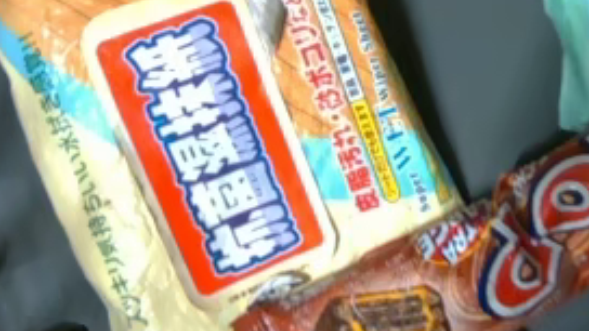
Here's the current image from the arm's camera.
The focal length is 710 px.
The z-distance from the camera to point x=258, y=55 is 221 millimetres.
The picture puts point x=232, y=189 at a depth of 229 millimetres.
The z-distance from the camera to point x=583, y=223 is 207 millimetres.
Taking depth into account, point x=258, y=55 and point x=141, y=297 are 82 millimetres apart.
